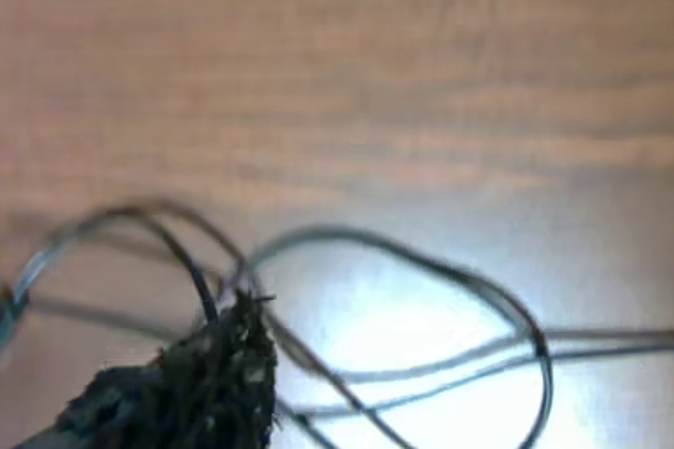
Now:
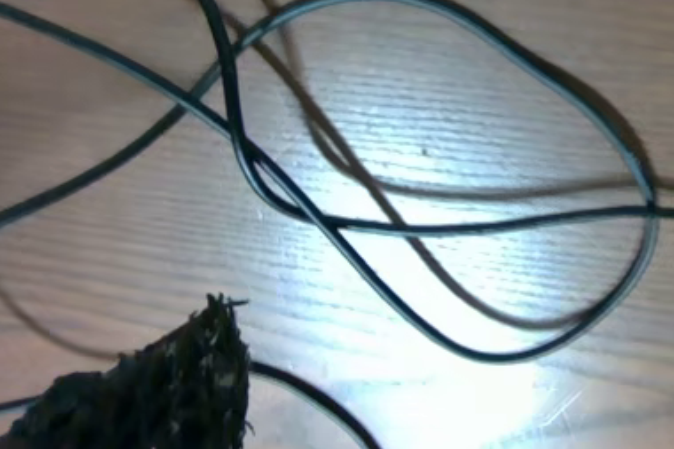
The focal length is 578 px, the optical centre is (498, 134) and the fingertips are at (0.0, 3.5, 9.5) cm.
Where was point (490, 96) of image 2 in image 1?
[405, 297]
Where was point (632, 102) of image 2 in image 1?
[509, 278]
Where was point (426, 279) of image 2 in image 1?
out of view
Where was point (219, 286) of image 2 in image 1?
out of view
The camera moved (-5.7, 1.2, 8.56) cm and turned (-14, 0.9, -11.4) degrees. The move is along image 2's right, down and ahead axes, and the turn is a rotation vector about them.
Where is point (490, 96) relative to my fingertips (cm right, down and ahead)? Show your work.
In image 1: (405, 297)
Lens distortion: small
Corrected for the turn = (405, 297) rotated by (14, -0.9, 11.4) degrees = (383, 131)
Parallax in x = 383 − 490 = -107 px
Pixels from centre = 383 − 498 = -115 px
Depth = (focal length × move right − pixels from centre × move ahead) ÷ parallax = (578 × (-5.7) − (-115) × 8.56) ÷ (-107) = (-3294.6 − (-984.4)) ÷ (-107) = -2310.2 ÷ (-107) = 21.6 cm
Right of the camera = (x − centre x) × depth ÷ focal length = (490 − 498) × 21.6 ÷ 578 = -0.3 cm
Down from the camera = (y − centre y) × depth ÷ focal length = (96 − 134) × 21.6 ÷ 578 = -1.4 cm
From the fingertips = (right, down, depth) − fingertips = (-0.3, -1.4, 21.6) − (0.0, 3.5, 9.5) = (-0.3, -4.9, 12.1) cm
Would the fingertips close on that exact spot? no
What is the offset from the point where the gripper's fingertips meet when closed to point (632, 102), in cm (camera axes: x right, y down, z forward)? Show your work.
In image 1: (509, 278)
Lens distortion: small
Corrected for the turn = (509, 278) rotated by (14, -0.9, 11.4) degrees = (486, 133)
Parallax in x = 486 − 632 = -146 px
Pixels from centre = 486 − 498 = -12 px
Depth = (focal length × move right − pixels from centre × move ahead) ÷ parallax = (578 × (-5.7) − (-12) × 8.56) ÷ (-146) = (-3294.6 − (-102.72)) ÷ (-146) = -3191.88 ÷ (-146) = 21.9 cm
Right of the camera = (x − centre x) × depth ÷ focal length = (632 − 498) × 21.9 ÷ 578 = 5.1 cm
Down from the camera = (y − centre y) × depth ÷ focal length = (102 − 134) × 21.9 ÷ 578 = -1.2 cm
From the fingertips = (right, down, depth) − fingertips = (5.1, -1.2, 21.9) − (0.0, 3.5, 9.5) = (5.1, -4.7, 12.4) cm
Would the fingertips close on that exact spot? no
